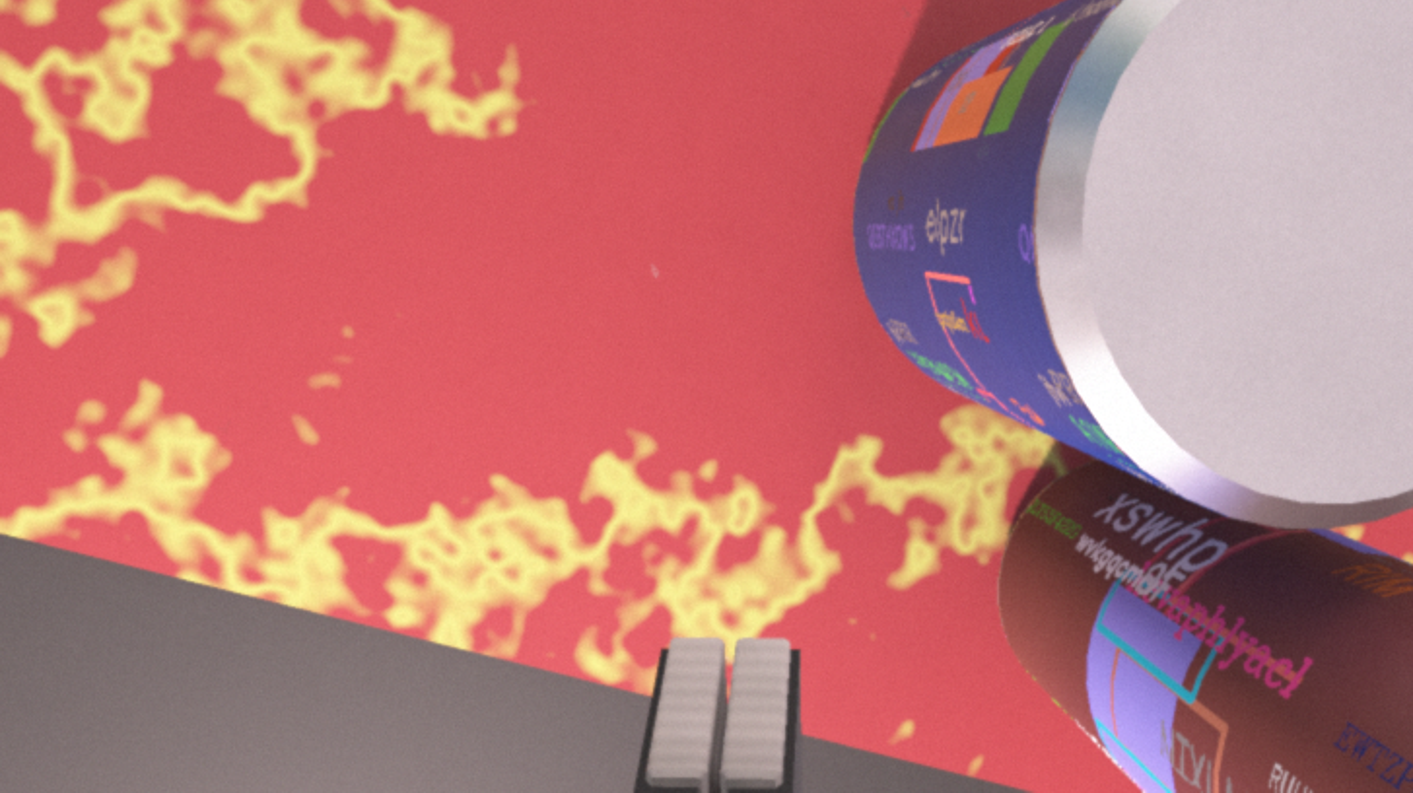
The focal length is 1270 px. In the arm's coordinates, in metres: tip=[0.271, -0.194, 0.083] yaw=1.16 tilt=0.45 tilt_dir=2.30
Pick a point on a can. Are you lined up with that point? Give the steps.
Can: at (1301, 657)
Going straight down, the gripper lands at: (658, 460)
Gap right in the image ≈ 0.075 m
Gap up in the image ≈ -0.008 m
Image right, in the arm's axes = (cos(yaw), sin(yaw)) = (cos(1.16), sin(1.16)) = (0.399, 0.917)
Image up, in the arm's axes = (-sin(yaw), cos(yaw)) = (-0.917, 0.399)
Move = gap right × image right + gap up × image up = 0.075 × (0.399, 0.917) + (-0.008) × (-0.917, 0.399) = (0.037, 0.066) m
Target = tip + move = (0.271, -0.194) + (0.037, 0.066) = (0.308, -0.128) m
Length of the move = √(0.037² + 0.066²) = 0.076 m
Lined up (within 0.02 m)? 0.076 ≥ 0.02, so no
